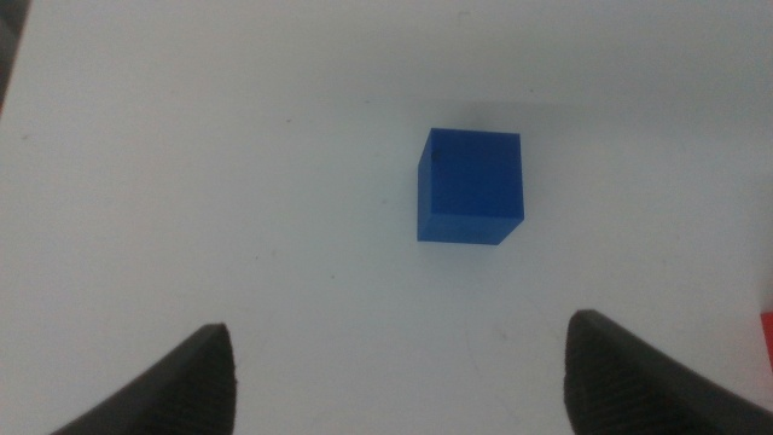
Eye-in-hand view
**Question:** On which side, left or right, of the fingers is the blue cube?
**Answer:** Right.

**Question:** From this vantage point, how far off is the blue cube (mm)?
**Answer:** 295 mm.

